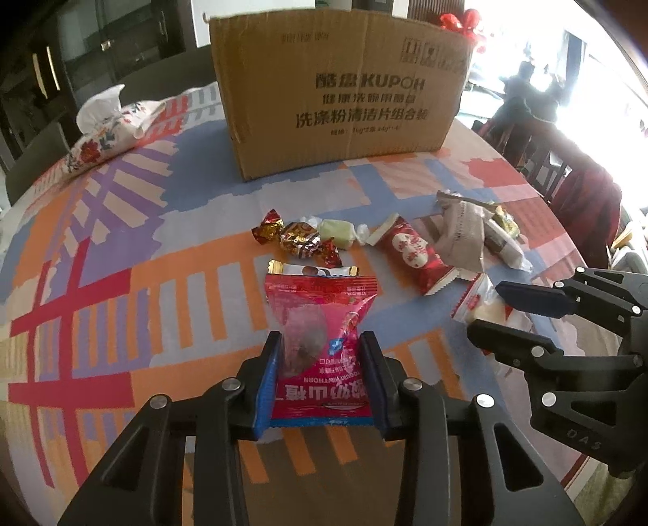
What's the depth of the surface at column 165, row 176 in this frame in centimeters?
22.0

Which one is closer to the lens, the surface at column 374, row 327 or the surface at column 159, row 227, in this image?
surface at column 374, row 327

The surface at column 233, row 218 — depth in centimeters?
18.5

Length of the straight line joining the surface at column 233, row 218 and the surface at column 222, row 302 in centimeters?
7.2

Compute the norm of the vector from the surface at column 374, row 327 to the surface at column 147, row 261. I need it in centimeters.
17.7

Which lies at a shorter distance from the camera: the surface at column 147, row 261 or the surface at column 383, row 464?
surface at column 383, row 464

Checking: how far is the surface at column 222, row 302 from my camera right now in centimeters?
15.0

